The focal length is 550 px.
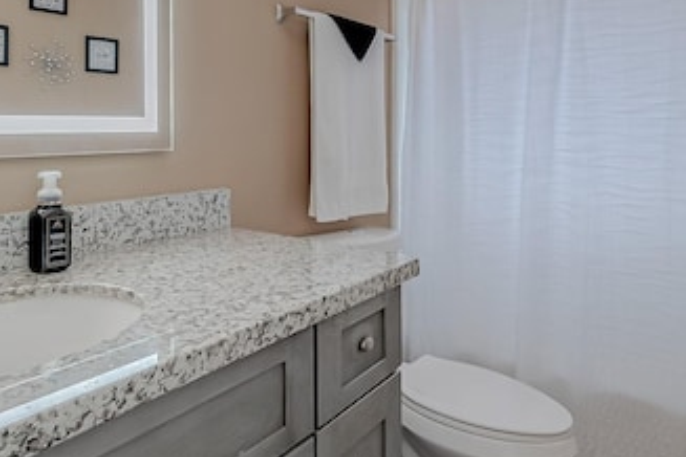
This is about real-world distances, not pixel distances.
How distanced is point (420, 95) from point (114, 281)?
1585 mm

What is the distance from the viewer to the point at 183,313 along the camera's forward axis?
0.80 m

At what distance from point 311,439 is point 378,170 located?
51.4 inches

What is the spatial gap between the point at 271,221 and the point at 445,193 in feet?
2.69

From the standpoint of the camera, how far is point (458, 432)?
1.55 meters

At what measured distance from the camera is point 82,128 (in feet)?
3.69

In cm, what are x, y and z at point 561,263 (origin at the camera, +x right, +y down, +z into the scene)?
(74, 10, 205)

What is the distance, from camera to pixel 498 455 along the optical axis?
1504 millimetres

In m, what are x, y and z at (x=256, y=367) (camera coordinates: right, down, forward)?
(-0.12, 0.19, 0.79)

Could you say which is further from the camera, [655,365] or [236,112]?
[655,365]

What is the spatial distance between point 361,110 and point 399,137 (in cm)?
41

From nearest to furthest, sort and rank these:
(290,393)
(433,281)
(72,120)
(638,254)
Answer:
(290,393), (72,120), (638,254), (433,281)

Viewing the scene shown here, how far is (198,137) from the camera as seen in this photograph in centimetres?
141

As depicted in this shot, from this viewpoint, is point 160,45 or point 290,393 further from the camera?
point 160,45

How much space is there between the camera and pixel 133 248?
120 centimetres

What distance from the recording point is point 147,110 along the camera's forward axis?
49.4 inches

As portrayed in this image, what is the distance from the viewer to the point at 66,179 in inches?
43.8

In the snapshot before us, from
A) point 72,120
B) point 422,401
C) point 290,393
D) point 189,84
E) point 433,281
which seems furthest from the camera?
point 433,281

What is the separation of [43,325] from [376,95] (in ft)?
4.70

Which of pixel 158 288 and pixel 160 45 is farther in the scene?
pixel 160 45

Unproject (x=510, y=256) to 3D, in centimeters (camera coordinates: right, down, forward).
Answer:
(60, 8, 215)

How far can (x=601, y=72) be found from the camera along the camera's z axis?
189 centimetres

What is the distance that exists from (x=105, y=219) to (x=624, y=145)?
1616mm
